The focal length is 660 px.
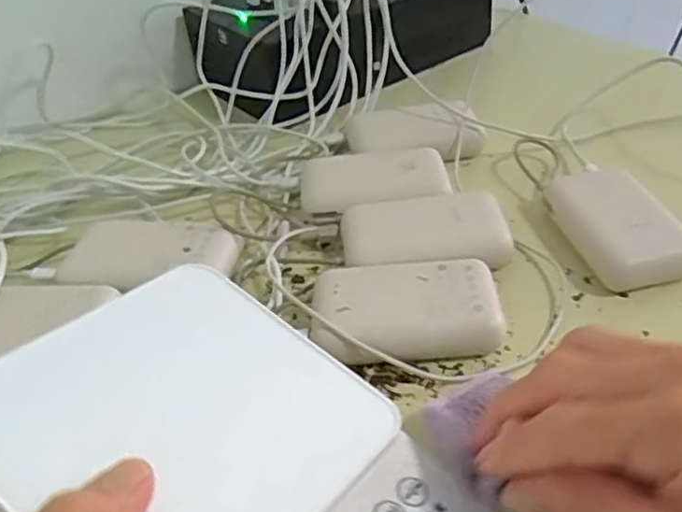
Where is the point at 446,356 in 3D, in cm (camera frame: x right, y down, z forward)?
(5.7, 5.4, 35.4)

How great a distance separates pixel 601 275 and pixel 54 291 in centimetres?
32.2

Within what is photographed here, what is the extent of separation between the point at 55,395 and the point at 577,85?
0.623 m

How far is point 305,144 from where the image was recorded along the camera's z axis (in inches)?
21.10

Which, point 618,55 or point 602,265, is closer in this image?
point 602,265

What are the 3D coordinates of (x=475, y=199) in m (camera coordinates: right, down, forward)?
(0.088, -0.037, 0.429)

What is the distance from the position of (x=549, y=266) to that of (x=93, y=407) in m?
0.274

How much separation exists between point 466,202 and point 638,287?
0.118 m

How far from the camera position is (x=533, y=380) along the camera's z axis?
23.8 cm

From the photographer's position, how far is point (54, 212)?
0.487 m

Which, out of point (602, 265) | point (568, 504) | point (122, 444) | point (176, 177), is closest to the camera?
point (568, 504)

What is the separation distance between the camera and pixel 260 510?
225mm

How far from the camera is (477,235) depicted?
40.1 cm

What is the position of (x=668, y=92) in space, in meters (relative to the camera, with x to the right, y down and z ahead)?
(0.267, -0.133, 0.526)

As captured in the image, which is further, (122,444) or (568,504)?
(122,444)

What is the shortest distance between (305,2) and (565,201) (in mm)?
277

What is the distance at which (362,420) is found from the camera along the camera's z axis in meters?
0.258

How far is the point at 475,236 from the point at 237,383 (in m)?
0.194

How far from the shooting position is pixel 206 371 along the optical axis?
263 mm

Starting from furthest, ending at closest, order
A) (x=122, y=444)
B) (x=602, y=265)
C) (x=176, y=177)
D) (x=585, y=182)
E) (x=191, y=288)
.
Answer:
(x=176, y=177), (x=585, y=182), (x=602, y=265), (x=191, y=288), (x=122, y=444)

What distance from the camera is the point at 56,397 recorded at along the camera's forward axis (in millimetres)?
242

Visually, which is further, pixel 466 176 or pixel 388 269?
pixel 466 176

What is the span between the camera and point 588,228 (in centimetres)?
40.5
